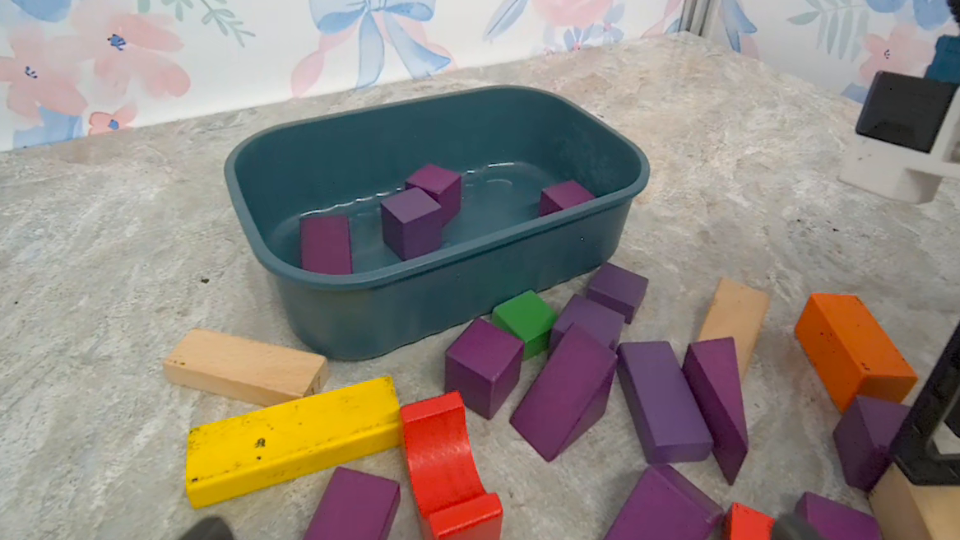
In a sideways sweep starting at the far right edge of the camera view, does the gripper line up with the tan block at (x=260, y=373) after or before its current spot? Answer: after
Knock the tan block at (x=260, y=373) into the red block at (x=462, y=510): which way does the red block at (x=462, y=510) go on camera, left or right? Answer: right
In which direction, rightward or leftward from the camera, would a sideways sweep of the yellow bar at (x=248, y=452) bring it into contact with the red block at (x=462, y=510)? Answer: rightward
Is the yellow bar neither left of the centre nor in the exact middle of the photo? Answer: no
Suppose the image is mirrored top-to-bottom; is the tan block at (x=260, y=373) then positioned lower in it than the red block at (x=462, y=510)? Answer: yes
